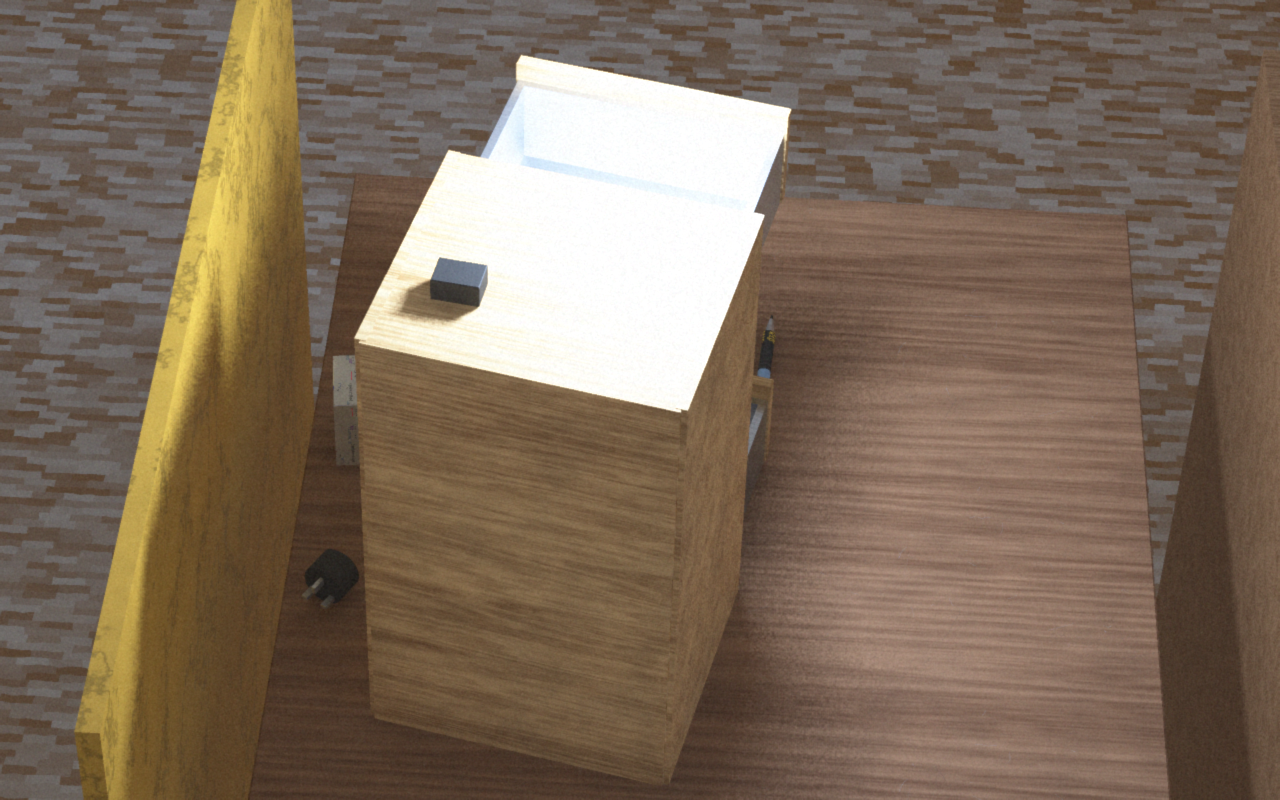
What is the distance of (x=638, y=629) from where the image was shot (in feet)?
9.907

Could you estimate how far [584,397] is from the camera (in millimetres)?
2841

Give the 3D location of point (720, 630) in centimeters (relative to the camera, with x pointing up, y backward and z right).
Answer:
(-22.0, -327.7, 7.7)

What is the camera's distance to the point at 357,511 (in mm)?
3398

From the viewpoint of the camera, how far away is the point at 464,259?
294.9 centimetres

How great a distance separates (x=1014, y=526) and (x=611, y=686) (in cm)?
52.9

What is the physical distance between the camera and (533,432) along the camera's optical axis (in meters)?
2.887

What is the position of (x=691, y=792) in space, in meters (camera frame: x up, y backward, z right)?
(-0.360, -3.155, 0.047)

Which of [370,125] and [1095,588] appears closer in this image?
[1095,588]

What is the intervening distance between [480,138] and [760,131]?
6.950 ft

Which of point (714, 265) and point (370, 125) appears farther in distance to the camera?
point (370, 125)

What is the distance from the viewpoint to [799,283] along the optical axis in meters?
3.655

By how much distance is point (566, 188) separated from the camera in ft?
9.904

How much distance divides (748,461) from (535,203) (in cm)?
45.8

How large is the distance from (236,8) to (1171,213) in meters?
2.150

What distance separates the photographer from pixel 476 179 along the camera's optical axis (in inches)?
119.06
